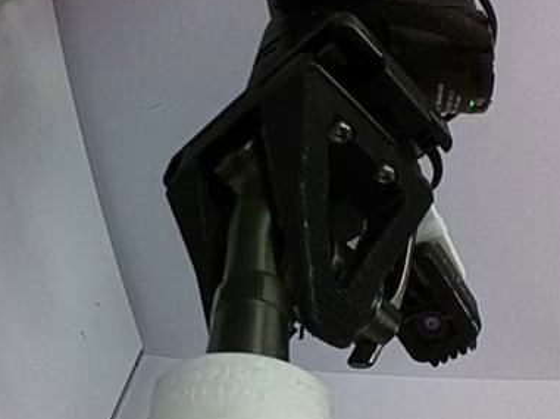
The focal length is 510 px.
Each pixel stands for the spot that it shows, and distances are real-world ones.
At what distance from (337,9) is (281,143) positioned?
0.501 ft

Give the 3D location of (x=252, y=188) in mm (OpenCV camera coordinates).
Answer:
(-8, -6, 147)

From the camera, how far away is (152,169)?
2.403 ft

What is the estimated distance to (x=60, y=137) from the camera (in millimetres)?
642

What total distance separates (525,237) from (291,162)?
27.01 inches

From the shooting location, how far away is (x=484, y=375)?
88.5 cm

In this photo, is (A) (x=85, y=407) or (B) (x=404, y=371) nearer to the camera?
(A) (x=85, y=407)

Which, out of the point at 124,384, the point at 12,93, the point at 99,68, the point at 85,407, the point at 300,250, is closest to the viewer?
the point at 300,250

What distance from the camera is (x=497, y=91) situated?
60.3 centimetres

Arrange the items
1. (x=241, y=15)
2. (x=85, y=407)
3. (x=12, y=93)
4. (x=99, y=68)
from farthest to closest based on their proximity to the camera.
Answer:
(x=85, y=407) → (x=99, y=68) → (x=241, y=15) → (x=12, y=93)

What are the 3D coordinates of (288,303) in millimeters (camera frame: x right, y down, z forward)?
(2, 23, 121)

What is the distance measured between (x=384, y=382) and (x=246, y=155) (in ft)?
2.87

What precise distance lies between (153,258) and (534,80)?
2.100 ft

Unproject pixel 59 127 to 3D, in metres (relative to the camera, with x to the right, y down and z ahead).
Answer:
(-0.296, -0.115, 0.637)

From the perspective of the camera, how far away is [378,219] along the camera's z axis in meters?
0.16

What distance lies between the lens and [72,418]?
2.182ft

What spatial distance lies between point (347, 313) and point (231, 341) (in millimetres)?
31

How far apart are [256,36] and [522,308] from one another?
606mm

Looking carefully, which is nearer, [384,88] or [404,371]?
[384,88]

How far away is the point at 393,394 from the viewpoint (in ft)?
2.96

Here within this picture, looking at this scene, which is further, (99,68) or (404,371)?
(404,371)

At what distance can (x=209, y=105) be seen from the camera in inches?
26.22

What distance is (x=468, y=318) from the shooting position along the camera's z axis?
0.661ft
